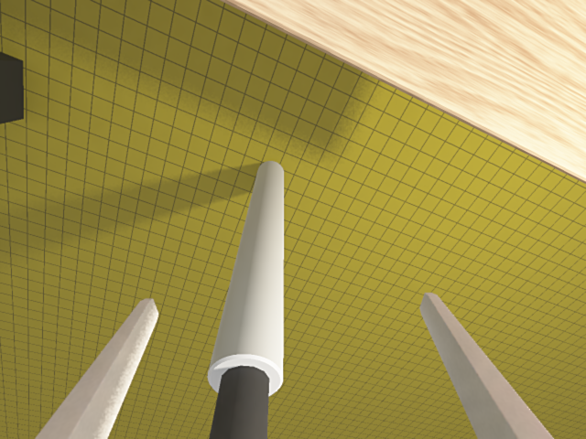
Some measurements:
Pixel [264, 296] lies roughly 33.1 cm from the fingertips.
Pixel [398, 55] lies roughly 19.6 cm from the fingertips.
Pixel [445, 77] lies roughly 21.0 cm from the fingertips.
